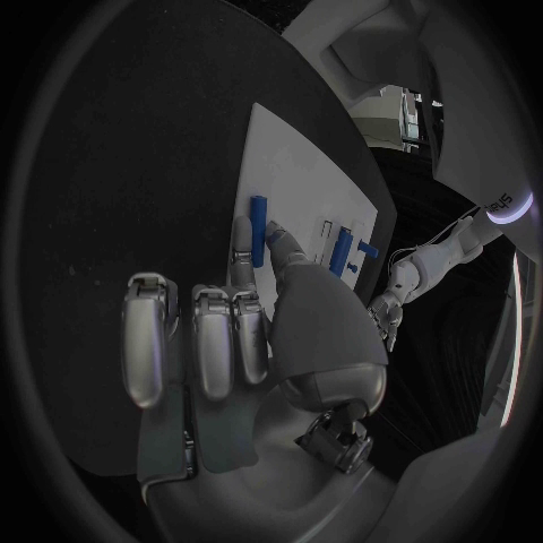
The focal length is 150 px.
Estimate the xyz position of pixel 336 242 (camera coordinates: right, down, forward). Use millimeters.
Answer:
(98, -32, 203)

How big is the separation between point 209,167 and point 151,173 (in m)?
0.04

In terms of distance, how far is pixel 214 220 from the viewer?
11.5 centimetres

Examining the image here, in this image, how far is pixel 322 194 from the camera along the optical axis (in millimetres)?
177

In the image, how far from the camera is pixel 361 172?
0.749 feet

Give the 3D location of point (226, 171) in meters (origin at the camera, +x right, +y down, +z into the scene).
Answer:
(-0.032, -0.062, 0.107)

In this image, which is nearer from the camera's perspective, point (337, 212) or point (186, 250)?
point (186, 250)

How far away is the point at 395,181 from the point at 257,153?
1605 mm

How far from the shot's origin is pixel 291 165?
13.6 cm

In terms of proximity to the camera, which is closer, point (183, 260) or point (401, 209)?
point (183, 260)

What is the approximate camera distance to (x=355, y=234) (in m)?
0.27

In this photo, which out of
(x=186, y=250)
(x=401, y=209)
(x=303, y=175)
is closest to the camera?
(x=186, y=250)

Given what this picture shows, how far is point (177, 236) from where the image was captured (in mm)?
102

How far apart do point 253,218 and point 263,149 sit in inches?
1.92

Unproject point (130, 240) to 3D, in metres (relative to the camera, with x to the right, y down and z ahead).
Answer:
(-0.097, -0.017, 0.081)

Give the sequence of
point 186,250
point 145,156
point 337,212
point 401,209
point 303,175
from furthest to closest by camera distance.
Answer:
point 401,209 > point 337,212 > point 303,175 > point 186,250 > point 145,156

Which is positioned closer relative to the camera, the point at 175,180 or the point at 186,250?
the point at 175,180

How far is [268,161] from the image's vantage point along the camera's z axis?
12.1 centimetres

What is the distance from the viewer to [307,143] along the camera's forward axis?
0.450ft

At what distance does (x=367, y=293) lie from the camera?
1.800 ft

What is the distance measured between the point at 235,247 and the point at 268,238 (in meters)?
0.03

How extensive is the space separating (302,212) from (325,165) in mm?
60
